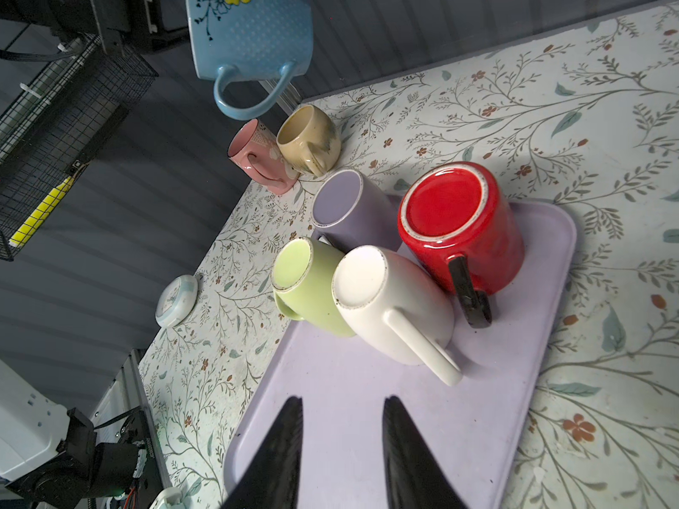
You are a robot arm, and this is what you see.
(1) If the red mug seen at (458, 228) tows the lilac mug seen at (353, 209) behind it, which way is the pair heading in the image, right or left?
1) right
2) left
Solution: 1)
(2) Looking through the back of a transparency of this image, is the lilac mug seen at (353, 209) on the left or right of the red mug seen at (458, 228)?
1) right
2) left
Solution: 1)
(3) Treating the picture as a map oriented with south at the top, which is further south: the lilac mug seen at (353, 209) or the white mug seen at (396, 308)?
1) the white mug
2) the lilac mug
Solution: 2)
